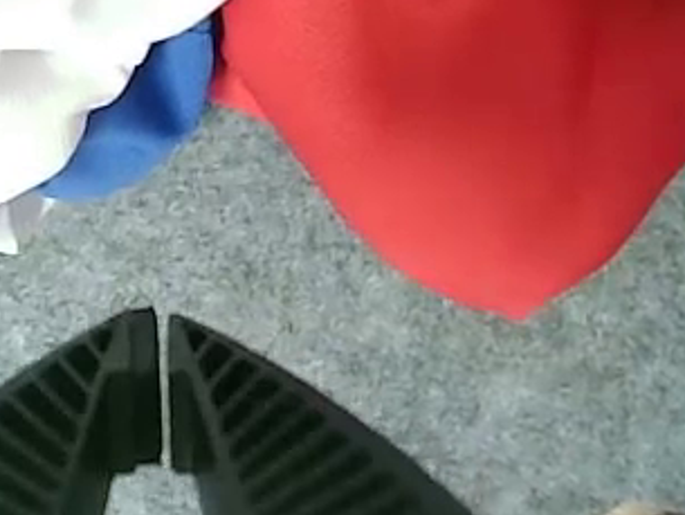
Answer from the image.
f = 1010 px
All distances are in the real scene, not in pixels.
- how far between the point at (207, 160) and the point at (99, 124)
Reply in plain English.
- The point at (99, 124) lies at a distance from the point at (207, 160) of about 4.6 cm.
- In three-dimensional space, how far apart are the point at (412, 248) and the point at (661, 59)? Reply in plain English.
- The distance from the point at (412, 248) to the point at (661, 59) is 5.4 cm.
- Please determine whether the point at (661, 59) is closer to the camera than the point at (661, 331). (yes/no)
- Yes.
